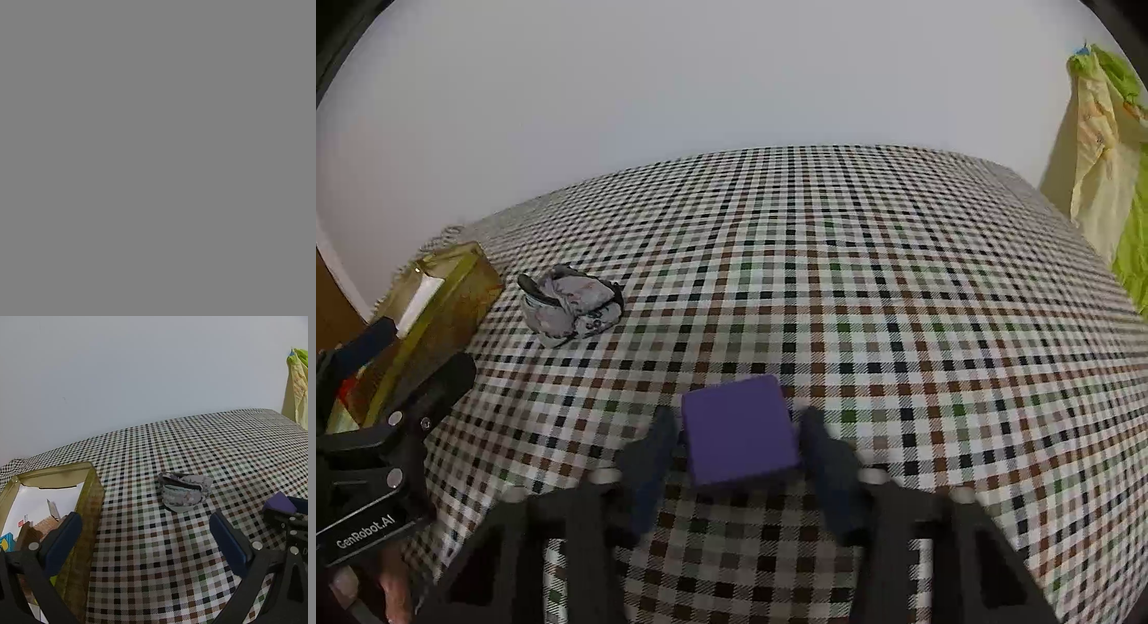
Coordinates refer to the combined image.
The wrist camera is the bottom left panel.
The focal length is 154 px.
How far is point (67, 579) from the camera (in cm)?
8.3
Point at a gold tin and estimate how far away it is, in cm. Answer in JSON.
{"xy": [93, 488], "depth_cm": 17.0}
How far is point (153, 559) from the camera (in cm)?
12.7
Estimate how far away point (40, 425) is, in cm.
33.9
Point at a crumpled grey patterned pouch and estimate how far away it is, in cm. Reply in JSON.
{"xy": [182, 496], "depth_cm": 15.4}
